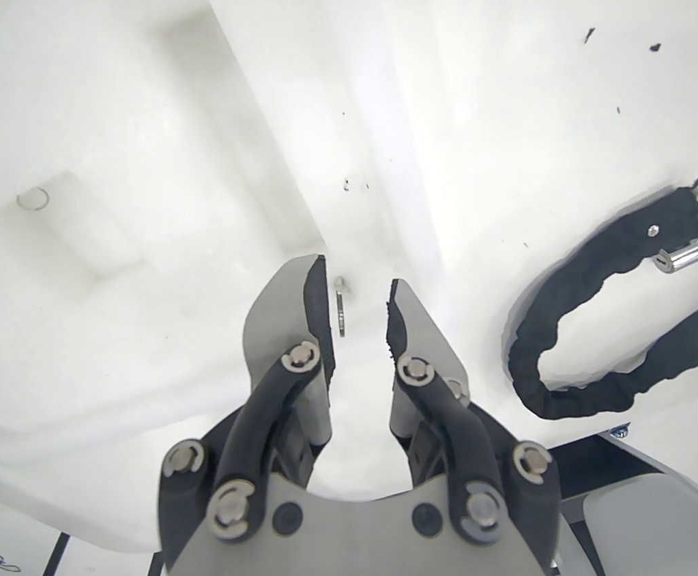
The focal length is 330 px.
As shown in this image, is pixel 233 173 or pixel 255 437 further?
pixel 233 173

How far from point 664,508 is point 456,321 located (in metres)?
0.467

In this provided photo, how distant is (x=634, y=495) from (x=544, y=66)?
57.6 centimetres

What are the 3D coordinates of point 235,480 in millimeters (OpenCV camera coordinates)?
(-23, 38, 64)

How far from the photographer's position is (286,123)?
0.470 feet

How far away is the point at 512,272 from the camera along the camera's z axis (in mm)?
198

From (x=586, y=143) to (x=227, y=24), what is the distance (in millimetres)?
172

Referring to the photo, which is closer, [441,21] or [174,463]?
[174,463]

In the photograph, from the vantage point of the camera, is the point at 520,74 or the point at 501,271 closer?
the point at 520,74

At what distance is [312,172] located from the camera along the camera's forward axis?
0.156 metres

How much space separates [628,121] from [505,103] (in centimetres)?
6.9

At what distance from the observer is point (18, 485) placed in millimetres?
290

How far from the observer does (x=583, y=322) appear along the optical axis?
8.97 inches

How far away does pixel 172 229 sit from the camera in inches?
6.57

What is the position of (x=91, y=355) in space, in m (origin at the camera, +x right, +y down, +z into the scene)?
(-0.167, 0.043, 0.210)

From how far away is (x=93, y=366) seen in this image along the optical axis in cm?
21.5

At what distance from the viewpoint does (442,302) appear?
207mm
